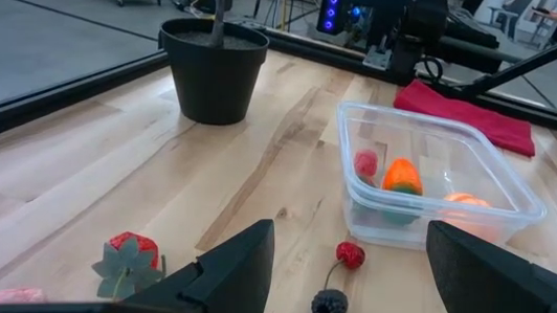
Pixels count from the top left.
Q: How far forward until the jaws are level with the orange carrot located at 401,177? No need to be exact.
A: 22 centimetres forward.
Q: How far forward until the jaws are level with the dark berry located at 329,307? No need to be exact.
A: 8 centimetres forward.
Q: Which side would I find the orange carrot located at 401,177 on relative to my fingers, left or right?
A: Looks like right.
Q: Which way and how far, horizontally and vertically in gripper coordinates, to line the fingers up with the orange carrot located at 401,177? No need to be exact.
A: The gripper should go 7 centimetres right and 6 centimetres down.
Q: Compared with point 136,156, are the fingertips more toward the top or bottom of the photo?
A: The fingertips are closer to the bottom edge than point 136,156.
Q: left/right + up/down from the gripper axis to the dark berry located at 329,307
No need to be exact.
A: The in-plane displacement from the gripper axis to the dark berry located at 329,307 amounts to 1 centimetre left and 10 centimetres down.
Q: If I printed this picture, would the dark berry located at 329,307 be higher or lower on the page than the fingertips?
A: In the picture, the dark berry located at 329,307 appears lower than the fingertips.
